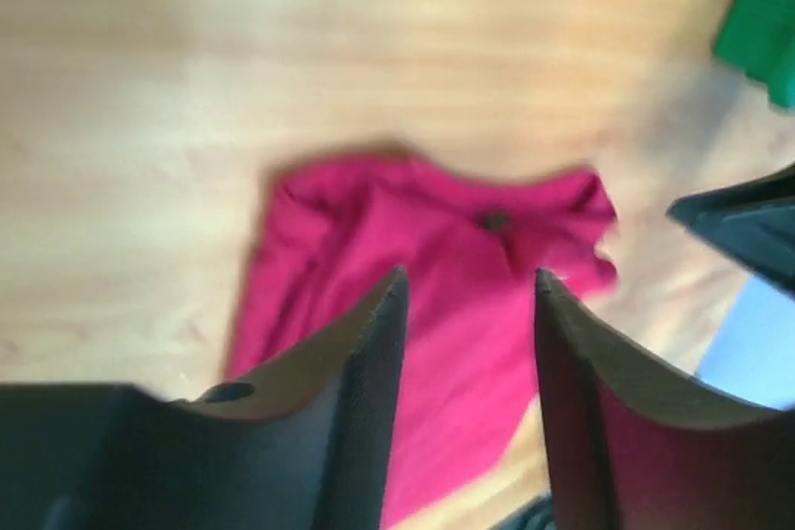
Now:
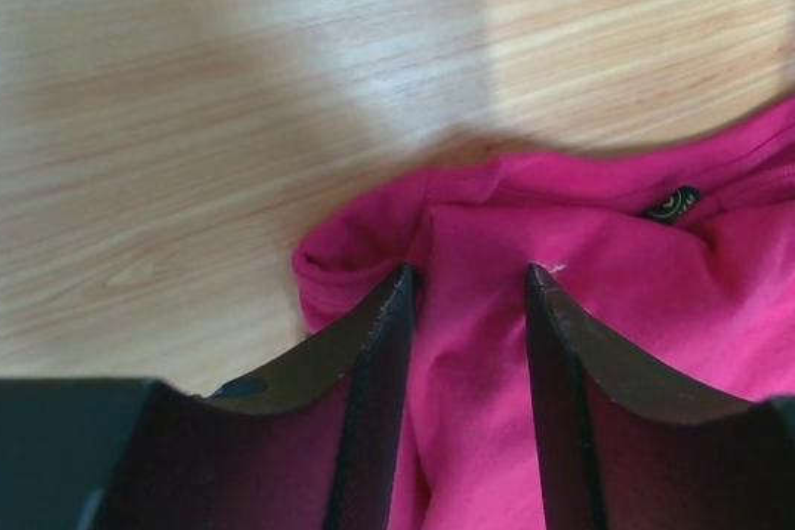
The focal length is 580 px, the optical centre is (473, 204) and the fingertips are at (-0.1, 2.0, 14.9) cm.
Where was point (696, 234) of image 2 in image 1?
[501, 240]
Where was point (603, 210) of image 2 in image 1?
[456, 207]
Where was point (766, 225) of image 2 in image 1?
[541, 246]
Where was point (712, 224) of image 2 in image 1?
[511, 236]
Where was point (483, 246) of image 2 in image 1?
[391, 216]
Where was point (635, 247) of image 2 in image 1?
[469, 240]
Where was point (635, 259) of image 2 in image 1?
[468, 247]
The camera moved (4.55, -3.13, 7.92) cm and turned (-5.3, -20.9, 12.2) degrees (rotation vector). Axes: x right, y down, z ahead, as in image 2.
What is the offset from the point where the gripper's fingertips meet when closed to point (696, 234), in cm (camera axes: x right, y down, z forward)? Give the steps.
Match in image 1: (501, 240)
Lens distortion: small
Corrected for the turn = (501, 240) rotated by (5.3, 20.9, -12.2) degrees = (727, 155)
Parallax in y = 155 - 234 = -79 px
Pixels from centre = 155 - 204 = -49 px
Depth = (focal length × move down - pixels from centre × move ahead) / parallax = (580 × (-3.13) - (-49) × 7.92) / (-79) = (-1815.4 - (-388.08)) / (-79) = -1427.32 / (-79) = 18.1 cm
Right of the camera = (x - centre x) × depth / focal length = (696 - 473) × 18.1 / 580 = 7.0 cm
Down from the camera = (y - centre y) × depth / focal length = (234 - 204) × 18.1 / 580 = 0.9 cm
From the fingertips = (right, down, depth) - fingertips = (7.0, 0.9, 18.1) - (-0.1, 2.0, 14.9) = (7.1, -1.1, 3.2) cm
Between the fingers? no
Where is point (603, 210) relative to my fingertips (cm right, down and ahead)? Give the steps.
Match in image 1: (456, 207)
Lens distortion: small
Corrected for the turn = (456, 207) rotated by (5.3, 20.9, -12.2) degrees = (669, 132)
Parallax in y = 132 - 210 = -78 px
Pixels from centre = 132 - 204 = -72 px
Depth = (focal length × move down - pixels from centre × move ahead) / parallax = (580 × (-3.13) - (-72) × 7.92) / (-78) = (-1815.4 - (-570.24)) / (-78) = -1245.16 / (-78) = 16.0 cm
Right of the camera = (x - centre x) × depth / focal length = (603 - 473) × 16.0 / 580 = 3.6 cm
Down from the camera = (y - centre y) × depth / focal length = (210 - 204) × 16.0 / 580 = 0.2 cm
From the fingertips = (right, down, depth) - fingertips = (3.6, 0.2, 16.0) - (-0.1, 2.0, 14.9) = (3.7, -1.8, 1.1) cm
Between the fingers? no
